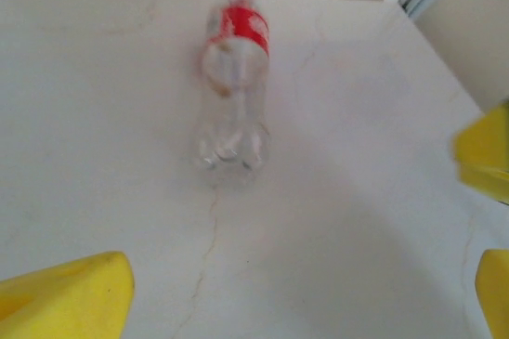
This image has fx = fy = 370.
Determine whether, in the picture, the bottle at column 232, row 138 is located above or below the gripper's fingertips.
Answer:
Above
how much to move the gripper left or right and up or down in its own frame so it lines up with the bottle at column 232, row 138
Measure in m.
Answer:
0.060 m left; 0.070 m down
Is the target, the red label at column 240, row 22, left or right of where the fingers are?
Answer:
Left
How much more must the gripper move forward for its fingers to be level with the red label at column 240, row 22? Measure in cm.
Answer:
About 27.4 cm
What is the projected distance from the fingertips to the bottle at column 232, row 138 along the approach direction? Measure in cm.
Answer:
About 21.7 cm
